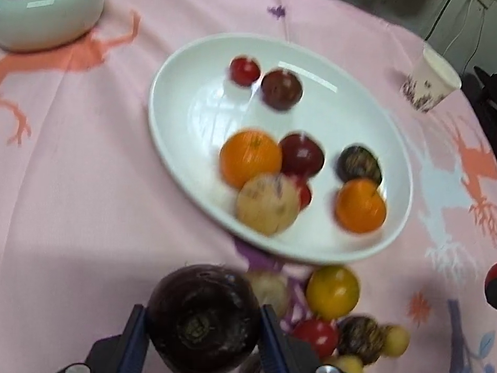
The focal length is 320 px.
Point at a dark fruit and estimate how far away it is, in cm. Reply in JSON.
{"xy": [202, 312], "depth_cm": 10.6}
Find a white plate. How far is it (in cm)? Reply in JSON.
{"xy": [196, 108], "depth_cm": 27.3}
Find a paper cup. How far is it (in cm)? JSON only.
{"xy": [433, 79], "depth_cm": 30.8}
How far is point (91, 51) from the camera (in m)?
0.287
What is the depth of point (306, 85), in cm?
31.7
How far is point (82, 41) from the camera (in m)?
0.295
